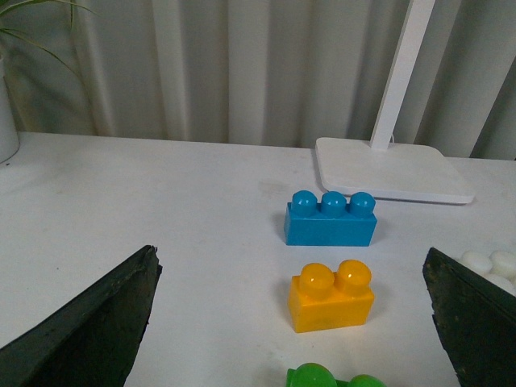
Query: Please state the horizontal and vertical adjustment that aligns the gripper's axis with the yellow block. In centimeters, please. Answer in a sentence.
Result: Jog 4.5 cm right and 13.3 cm down.
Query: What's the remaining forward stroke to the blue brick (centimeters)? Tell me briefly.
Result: Still 21.1 cm.
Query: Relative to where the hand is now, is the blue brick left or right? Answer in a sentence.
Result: Pretty sure it's right.
